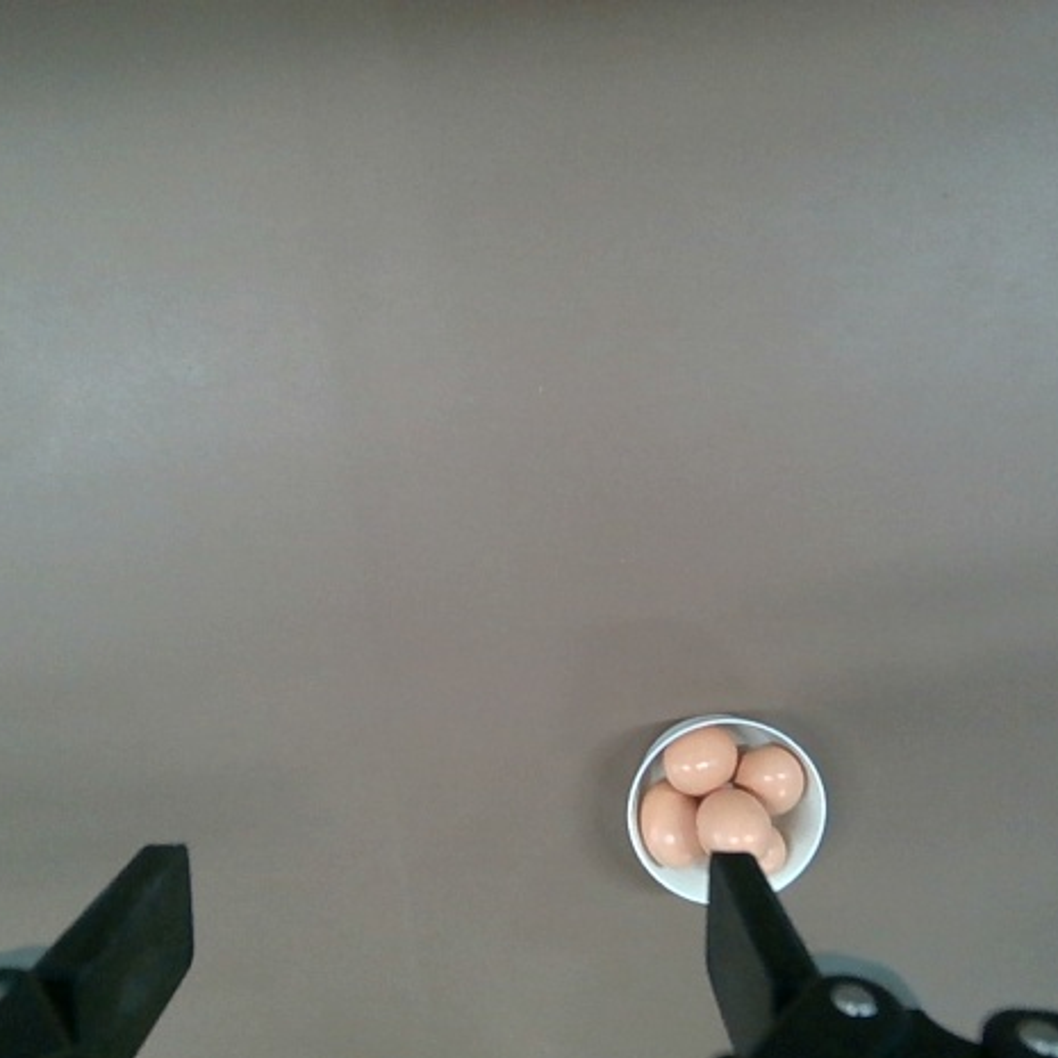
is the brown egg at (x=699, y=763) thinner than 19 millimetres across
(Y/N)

N

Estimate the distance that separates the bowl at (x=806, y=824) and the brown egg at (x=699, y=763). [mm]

approximately 82 millimetres

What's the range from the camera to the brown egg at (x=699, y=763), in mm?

approximately 521 millimetres

